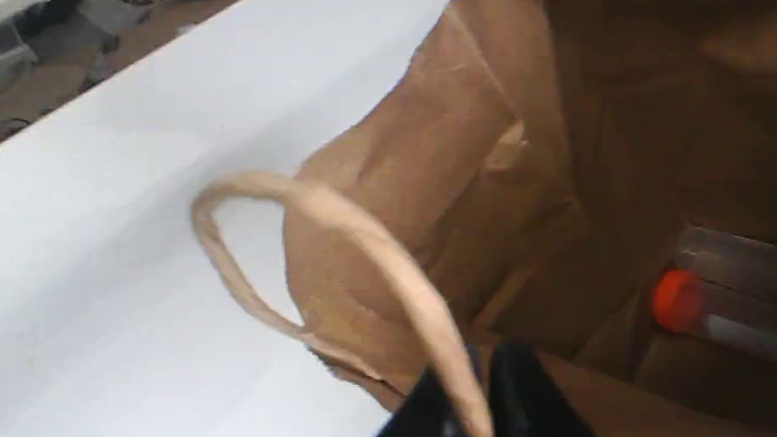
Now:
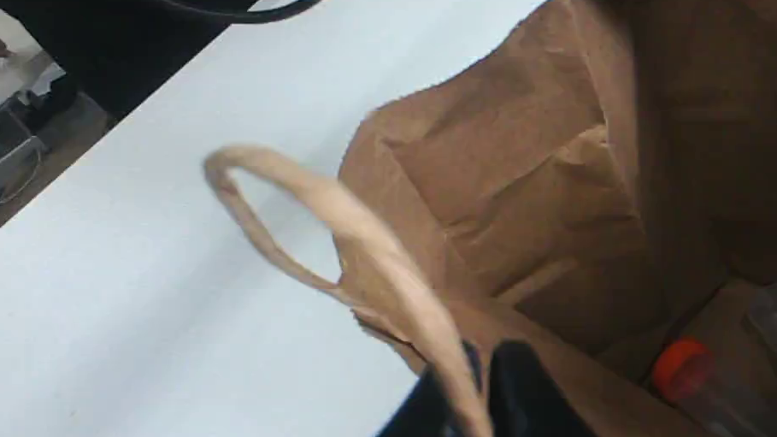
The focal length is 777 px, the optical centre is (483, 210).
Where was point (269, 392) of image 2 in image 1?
[227, 376]
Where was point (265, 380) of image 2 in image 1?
[224, 363]
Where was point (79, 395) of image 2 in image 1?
[41, 341]
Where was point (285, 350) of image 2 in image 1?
[249, 338]
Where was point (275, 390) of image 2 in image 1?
[233, 375]
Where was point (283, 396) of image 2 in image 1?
[239, 383]
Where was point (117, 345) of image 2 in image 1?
[86, 298]
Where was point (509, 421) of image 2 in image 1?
on the gripper
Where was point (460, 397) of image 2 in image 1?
on the gripper
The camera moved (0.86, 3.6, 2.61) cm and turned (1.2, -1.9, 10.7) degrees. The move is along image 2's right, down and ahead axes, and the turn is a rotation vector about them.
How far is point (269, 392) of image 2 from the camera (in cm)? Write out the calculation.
Match in image 1: (227, 376)
Lens distortion: small
With the camera's turn undone = (227, 376) rotated by (-1.2, 1.9, -10.7) degrees = (290, 433)
Shift in y = 433 - 392 = 41 px
Pixels from centre = 433 - 210 = 223 px
Depth = (focal length * move down - pixels from centre * move ahead) / shift = (777 * 3.6 - 223 * 2.61) / 41 = (2797.2 - 582.03) / 41 = 2215.17 / 41 = 54.0 cm
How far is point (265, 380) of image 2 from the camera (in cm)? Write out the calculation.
Match in image 1: (224, 363)
Lens distortion: small
With the camera's turn undone = (224, 363) rotated by (-1.2, 1.9, -10.7) degrees = (285, 421)
Shift in y = 421 - 380 = 41 px
Pixels from centre = 421 - 210 = 211 px
Depth = (focal length * move down - pixels from centre * move ahead) / shift = (777 * 3.6 - 211 * 2.61) / 41 = (2797.2 - 550.71) / 41 = 2246.49 / 41 = 54.8 cm
